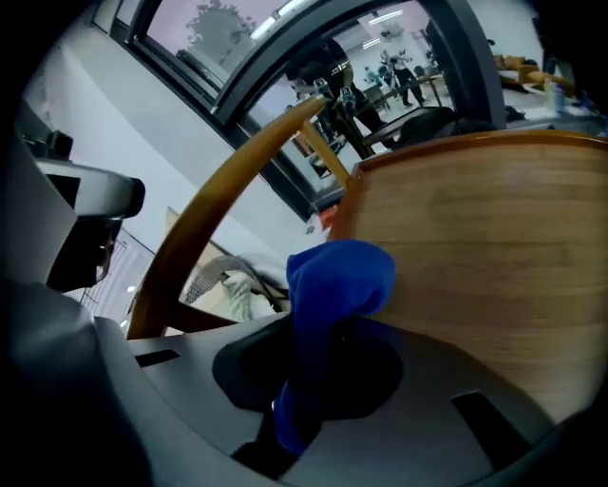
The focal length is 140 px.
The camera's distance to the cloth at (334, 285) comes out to 86 millimetres.
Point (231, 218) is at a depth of 466 millimetres.
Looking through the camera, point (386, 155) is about 173 millimetres away.
